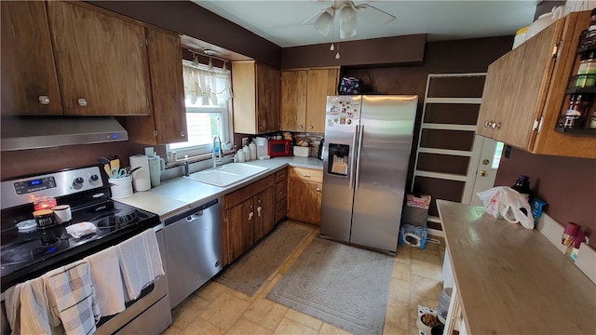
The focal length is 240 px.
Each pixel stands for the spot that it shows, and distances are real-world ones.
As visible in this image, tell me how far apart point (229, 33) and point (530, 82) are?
2.31 meters

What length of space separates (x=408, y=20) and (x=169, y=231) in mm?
2680

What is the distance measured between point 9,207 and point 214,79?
1.95 metres

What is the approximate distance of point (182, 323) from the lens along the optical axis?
1.79 meters

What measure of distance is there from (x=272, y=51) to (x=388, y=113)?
169cm

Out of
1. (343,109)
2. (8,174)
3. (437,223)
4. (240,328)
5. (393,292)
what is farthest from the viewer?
(437,223)

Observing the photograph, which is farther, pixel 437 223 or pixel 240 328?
pixel 437 223

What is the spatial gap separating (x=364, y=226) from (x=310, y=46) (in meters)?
2.36

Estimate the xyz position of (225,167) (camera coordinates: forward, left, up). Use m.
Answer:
(2.85, 0.87, -0.01)

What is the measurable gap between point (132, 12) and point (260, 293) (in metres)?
2.33

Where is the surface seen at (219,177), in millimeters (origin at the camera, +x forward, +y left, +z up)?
(2568, 855, -106)

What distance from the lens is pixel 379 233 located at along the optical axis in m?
2.75

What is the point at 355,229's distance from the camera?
2855 millimetres

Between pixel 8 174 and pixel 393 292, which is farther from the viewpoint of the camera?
pixel 393 292

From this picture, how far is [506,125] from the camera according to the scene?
127cm

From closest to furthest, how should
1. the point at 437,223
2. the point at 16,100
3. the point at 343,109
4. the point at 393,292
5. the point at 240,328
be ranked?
the point at 16,100 < the point at 240,328 < the point at 393,292 < the point at 343,109 < the point at 437,223

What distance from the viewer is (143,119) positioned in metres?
1.83

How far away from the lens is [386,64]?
112 inches

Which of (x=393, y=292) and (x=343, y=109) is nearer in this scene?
(x=393, y=292)

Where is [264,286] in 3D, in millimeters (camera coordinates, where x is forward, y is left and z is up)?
(2189, 306, -1100)

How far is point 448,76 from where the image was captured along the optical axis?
281cm

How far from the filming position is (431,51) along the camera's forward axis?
278 cm

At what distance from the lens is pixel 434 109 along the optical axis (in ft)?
9.63
